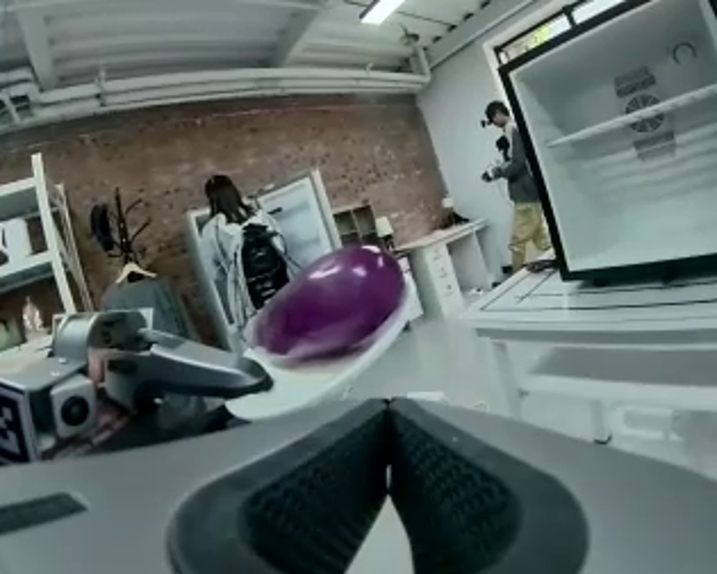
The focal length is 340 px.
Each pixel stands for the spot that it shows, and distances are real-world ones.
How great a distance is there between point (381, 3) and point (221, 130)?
1678 mm

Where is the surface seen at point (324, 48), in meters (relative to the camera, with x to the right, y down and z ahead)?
(-0.385, -2.309, 2.890)

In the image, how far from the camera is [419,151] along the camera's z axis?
393.1 centimetres

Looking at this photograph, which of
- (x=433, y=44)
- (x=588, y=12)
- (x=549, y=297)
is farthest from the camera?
(x=433, y=44)

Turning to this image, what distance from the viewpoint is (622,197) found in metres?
0.642

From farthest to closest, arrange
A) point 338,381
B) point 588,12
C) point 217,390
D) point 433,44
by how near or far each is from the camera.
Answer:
point 433,44 > point 588,12 > point 217,390 > point 338,381

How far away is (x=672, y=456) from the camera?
85.3 cm

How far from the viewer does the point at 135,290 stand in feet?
6.092

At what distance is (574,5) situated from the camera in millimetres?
2326

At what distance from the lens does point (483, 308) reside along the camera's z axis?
764 millimetres

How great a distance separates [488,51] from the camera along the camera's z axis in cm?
304.3

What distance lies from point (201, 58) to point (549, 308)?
320.0 centimetres

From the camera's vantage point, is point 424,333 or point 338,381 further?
point 424,333

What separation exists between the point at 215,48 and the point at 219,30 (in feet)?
0.787

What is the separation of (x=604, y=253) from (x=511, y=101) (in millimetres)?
366

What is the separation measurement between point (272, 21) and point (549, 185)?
2.810 meters

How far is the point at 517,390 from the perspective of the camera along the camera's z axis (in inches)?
30.60

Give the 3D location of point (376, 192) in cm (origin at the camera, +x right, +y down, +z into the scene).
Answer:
(18.4, -100.0, 354.4)

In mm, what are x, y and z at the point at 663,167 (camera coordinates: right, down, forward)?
(656, -238, 544)

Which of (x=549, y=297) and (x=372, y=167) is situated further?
(x=372, y=167)

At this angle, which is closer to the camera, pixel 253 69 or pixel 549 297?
pixel 549 297

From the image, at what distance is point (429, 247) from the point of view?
3195mm

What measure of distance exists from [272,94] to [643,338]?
3.218 meters
